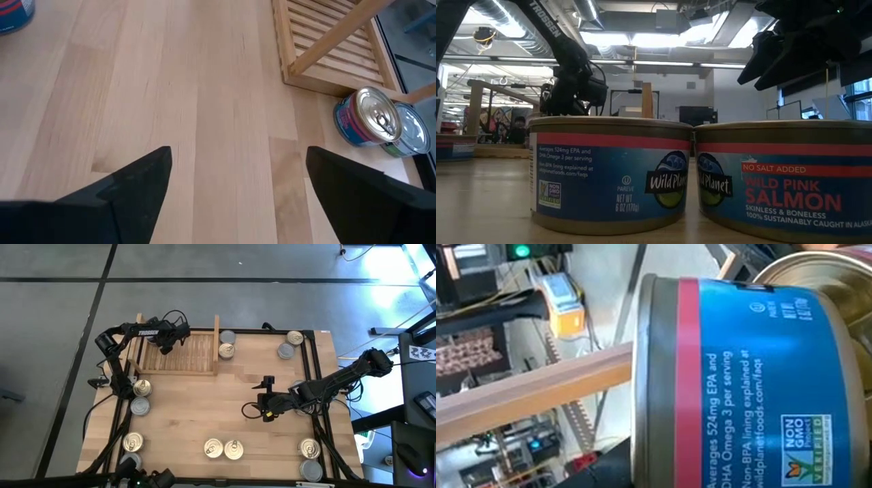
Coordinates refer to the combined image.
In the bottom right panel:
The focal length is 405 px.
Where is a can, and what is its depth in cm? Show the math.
Pixel: (744, 432)
Opposite edges: (633, 438), (866, 425)
Apparent size = √((866 − 633)² + (438 − 425)²) = 233 px
True size ≈ 4.5 cm
Depth = focal length × true size / apparent size = 405 × 4.5 / 233 = 7.8 cm
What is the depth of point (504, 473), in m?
4.475
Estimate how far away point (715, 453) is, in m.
0.073
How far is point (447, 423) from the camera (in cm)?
13.0
